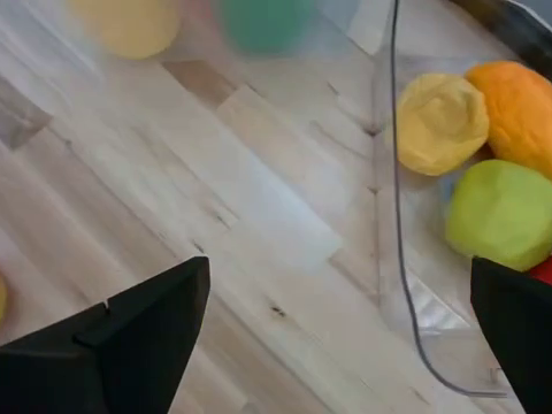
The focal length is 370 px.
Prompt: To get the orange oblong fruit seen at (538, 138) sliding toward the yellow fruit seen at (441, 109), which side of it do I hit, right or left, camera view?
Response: right

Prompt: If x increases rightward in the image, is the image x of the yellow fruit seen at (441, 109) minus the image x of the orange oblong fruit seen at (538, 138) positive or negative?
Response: negative

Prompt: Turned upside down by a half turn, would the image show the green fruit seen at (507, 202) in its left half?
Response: yes

